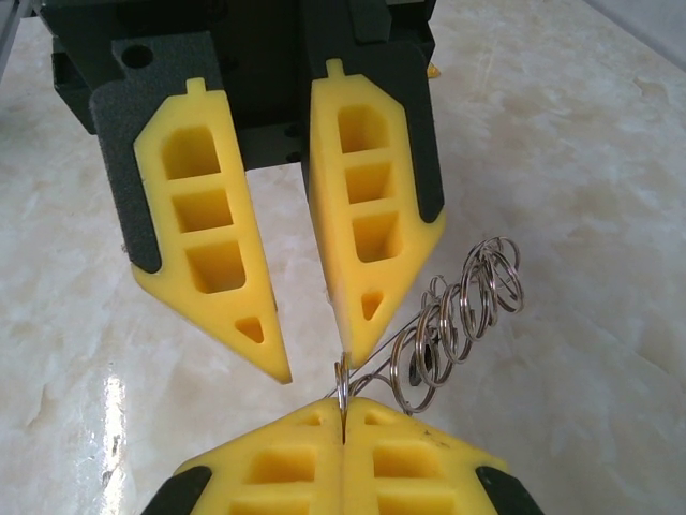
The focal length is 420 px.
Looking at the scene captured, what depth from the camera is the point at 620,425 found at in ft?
0.773

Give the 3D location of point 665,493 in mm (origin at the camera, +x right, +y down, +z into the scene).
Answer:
(166, 119, 216)

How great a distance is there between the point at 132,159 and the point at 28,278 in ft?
0.925

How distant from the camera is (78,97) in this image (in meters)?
0.109

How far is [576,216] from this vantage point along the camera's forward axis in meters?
0.327

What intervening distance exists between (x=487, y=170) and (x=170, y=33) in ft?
1.027

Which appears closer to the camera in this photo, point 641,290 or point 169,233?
point 169,233

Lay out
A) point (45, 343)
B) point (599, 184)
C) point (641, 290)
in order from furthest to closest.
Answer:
point (599, 184) → point (641, 290) → point (45, 343)

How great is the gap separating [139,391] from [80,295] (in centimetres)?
8.9

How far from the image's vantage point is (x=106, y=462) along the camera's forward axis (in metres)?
0.226

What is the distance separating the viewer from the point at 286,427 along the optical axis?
0.076m

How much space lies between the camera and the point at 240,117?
12.5 cm

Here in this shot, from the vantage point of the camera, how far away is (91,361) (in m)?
0.260

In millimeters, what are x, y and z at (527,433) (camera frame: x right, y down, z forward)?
(103, 96, 234)

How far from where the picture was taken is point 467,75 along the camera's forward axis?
1.458 feet

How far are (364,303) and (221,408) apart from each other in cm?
18.4
